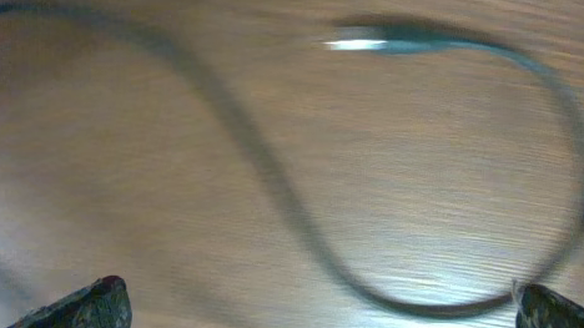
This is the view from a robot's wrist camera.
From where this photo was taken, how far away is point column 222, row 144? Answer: 182 mm
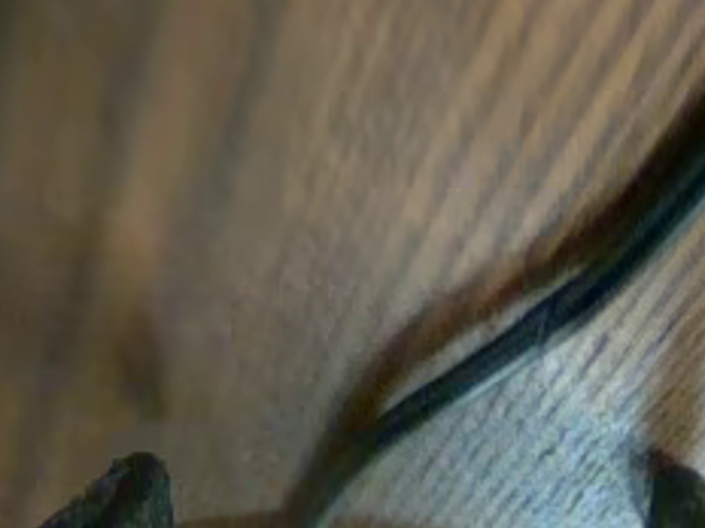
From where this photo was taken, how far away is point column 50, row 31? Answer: 75 mm
